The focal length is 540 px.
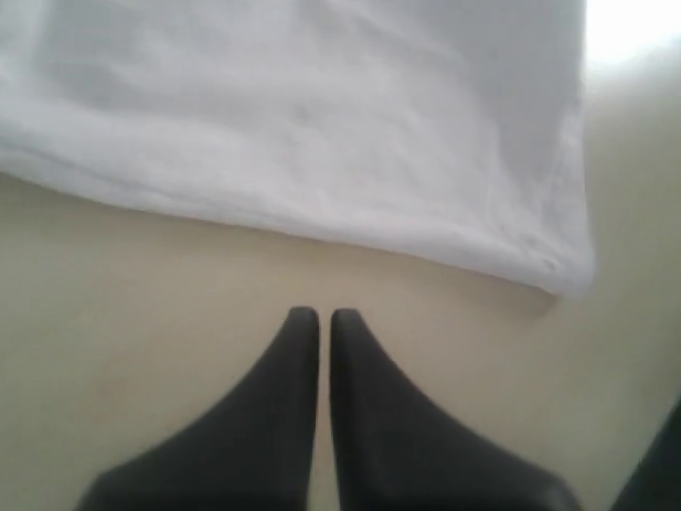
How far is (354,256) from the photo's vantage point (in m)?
0.206

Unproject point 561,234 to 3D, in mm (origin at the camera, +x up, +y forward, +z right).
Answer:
(11, 281, 113)

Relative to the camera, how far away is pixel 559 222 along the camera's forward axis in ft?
0.922

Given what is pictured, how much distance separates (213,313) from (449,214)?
0.115 metres

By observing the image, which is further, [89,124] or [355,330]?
[89,124]

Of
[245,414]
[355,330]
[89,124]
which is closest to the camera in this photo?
[245,414]

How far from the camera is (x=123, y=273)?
0.157 metres

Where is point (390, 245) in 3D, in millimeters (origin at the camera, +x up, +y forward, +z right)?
(4, 216, 20)

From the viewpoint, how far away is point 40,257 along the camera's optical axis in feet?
0.479

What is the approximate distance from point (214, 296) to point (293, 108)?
7.4 centimetres

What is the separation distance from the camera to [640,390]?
313 millimetres

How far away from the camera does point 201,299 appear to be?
0.170 metres

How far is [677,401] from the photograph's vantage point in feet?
1.103

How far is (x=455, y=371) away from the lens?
0.230 meters

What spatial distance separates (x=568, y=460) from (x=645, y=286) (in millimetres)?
122

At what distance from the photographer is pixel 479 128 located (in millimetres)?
252

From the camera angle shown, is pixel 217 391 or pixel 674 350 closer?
pixel 217 391

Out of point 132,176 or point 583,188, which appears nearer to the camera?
point 132,176

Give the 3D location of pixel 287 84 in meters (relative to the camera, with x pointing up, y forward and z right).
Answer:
(0.062, 0.196, -0.019)

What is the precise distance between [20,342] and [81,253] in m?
0.027

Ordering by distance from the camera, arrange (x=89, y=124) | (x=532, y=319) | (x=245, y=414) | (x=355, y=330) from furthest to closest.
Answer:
(x=532, y=319) → (x=89, y=124) → (x=355, y=330) → (x=245, y=414)

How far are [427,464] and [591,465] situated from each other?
252mm

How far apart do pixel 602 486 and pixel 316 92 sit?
0.239 metres
